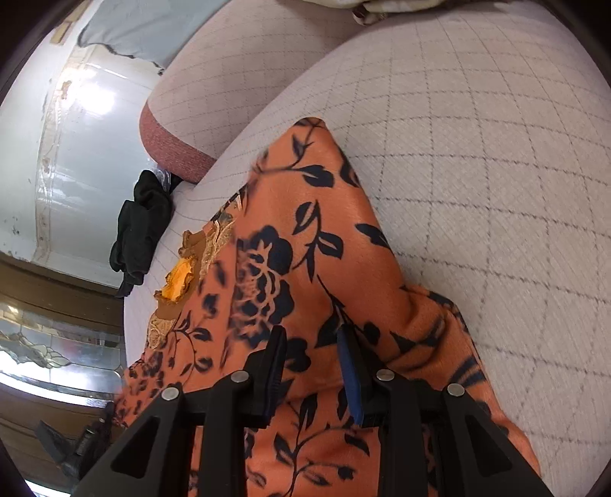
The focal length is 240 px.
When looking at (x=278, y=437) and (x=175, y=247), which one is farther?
(x=175, y=247)

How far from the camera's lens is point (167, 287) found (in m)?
0.299

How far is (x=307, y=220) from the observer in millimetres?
139

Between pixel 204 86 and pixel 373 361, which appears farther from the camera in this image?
pixel 204 86

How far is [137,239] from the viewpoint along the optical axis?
15.53 inches

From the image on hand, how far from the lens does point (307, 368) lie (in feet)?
0.403

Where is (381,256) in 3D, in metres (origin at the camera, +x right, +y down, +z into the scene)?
(0.034, -0.006, 0.107)

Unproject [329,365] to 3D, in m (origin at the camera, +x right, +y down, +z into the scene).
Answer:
(0.011, 0.052, 0.118)

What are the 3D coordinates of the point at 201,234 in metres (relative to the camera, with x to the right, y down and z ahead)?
(-0.133, -0.043, 0.266)

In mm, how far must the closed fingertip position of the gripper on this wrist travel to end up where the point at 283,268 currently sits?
42

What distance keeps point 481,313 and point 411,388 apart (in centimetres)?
5.7

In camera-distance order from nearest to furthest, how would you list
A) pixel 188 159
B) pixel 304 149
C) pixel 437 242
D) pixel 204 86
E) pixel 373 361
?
pixel 373 361 → pixel 437 242 → pixel 304 149 → pixel 204 86 → pixel 188 159

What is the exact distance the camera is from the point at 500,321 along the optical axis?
8.0 centimetres

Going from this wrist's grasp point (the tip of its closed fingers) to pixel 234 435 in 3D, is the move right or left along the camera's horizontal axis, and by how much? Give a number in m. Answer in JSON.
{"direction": "left", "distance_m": 0.021}

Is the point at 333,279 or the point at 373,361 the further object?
the point at 333,279

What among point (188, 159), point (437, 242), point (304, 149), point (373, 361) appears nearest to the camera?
point (373, 361)

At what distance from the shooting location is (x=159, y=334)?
0.294m

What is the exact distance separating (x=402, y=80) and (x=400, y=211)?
13.6 cm

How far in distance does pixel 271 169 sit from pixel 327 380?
0.484 feet

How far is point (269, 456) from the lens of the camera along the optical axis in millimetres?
125

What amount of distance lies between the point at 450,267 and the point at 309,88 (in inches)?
10.65

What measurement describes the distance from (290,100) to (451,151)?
9.31 inches

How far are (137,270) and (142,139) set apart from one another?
0.297m

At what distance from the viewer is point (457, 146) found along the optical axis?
0.356ft

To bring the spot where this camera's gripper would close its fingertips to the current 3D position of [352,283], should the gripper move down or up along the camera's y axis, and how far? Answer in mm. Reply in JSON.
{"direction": "up", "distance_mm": 29}

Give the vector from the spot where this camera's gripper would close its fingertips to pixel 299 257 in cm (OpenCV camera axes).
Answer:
(-0.6, -4.3, 0.8)

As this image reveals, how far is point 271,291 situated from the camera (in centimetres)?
14.4
